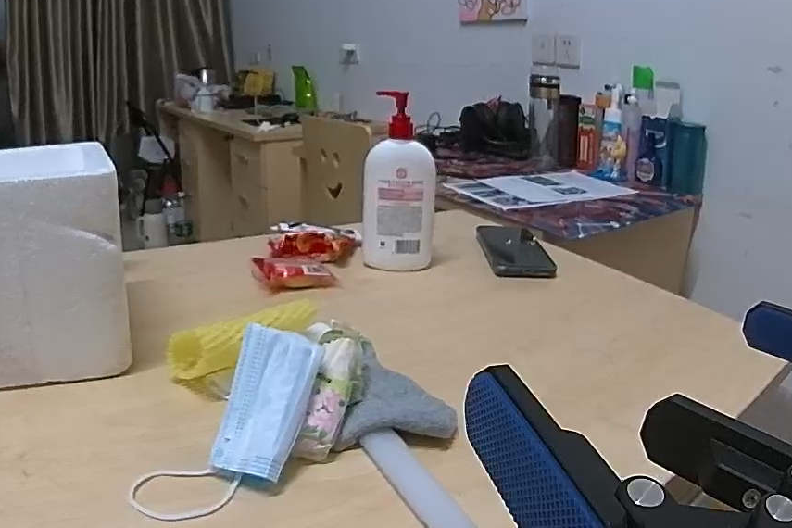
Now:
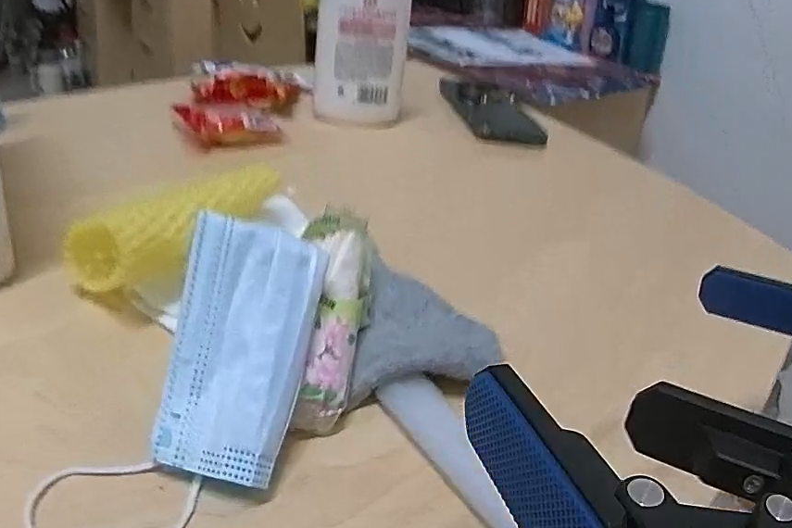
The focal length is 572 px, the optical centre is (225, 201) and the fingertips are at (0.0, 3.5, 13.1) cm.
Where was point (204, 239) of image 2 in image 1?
[249, 339]
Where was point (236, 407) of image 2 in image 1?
[261, 434]
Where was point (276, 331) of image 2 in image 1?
[287, 391]
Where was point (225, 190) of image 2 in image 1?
[274, 315]
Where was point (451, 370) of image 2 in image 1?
[409, 427]
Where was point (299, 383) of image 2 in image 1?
[301, 424]
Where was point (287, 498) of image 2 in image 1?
[291, 494]
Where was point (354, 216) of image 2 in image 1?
[353, 330]
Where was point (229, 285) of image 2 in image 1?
[262, 366]
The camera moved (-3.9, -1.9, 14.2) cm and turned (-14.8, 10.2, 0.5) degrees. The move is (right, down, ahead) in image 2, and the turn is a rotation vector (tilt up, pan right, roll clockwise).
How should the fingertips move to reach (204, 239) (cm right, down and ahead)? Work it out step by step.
In image 1: (249, 339)
Lens distortion: small
Without the rotation = (249, 339) rotated by (14.8, -10.2, -0.5) degrees = (147, 189)
Shift in x = 147 - 204 = -57 px
Pixels from centre = 147 - 225 = -78 px
Depth = (focal length * move right - pixels from centre * move ahead) / shift = (572 * (-3.9) - (-78) * 14.2) / (-57) = (-2230.8 - (-1107.6)) / (-57) = -1123.2 / (-57) = 19.7 cm
Right of the camera = (x - centre x) * depth / focal length = (204 - 225) * 19.7 / 572 = -0.7 cm
Down from the camera = (y - centre y) * depth / focal length = (239 - 201) * 19.7 / 572 = 1.3 cm
From the fingertips = (right, down, depth) - fingertips = (-0.7, 1.3, 19.7) - (0.0, 3.5, 13.1) = (-0.7, -2.2, 6.6) cm
Is that point where the fingertips would close? no
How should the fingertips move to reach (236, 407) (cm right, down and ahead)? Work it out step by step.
In image 1: (261, 434)
Lens distortion: too large to triangulate
Depth by eye ≈ 18.1 cm
Right of the camera ≈ 0.4 cm
Down from the camera ≈ 6.8 cm
From the fingertips = (right, down, depth) - fingertips = (0.4, 6.8, 18.1) - (0.0, 3.5, 13.1) = (0.4, 3.3, 5.0) cm
Is that point where the fingertips would close? no
